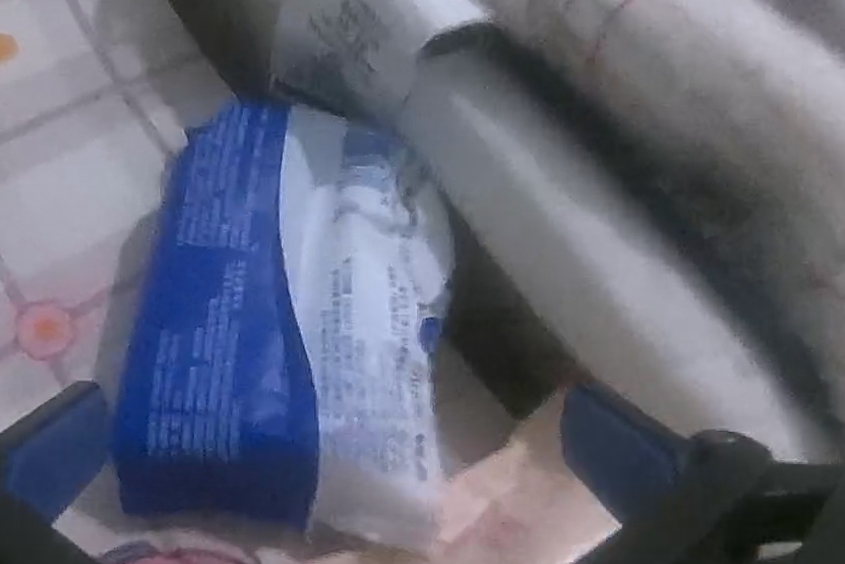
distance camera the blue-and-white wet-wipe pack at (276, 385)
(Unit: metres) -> About 0.188 m.
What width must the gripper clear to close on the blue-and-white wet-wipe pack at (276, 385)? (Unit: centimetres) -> 8.2 cm
